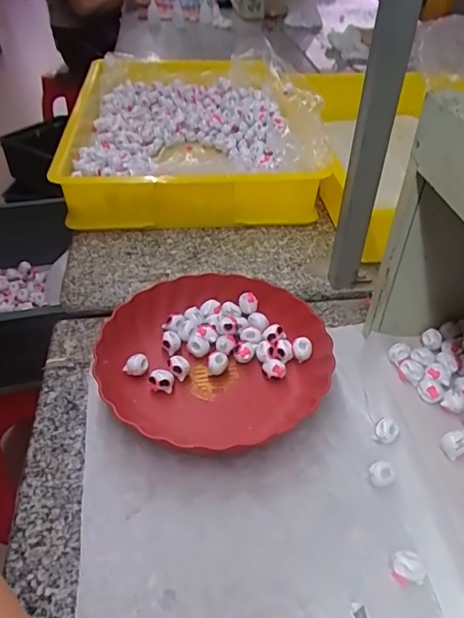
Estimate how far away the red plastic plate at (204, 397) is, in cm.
52.5
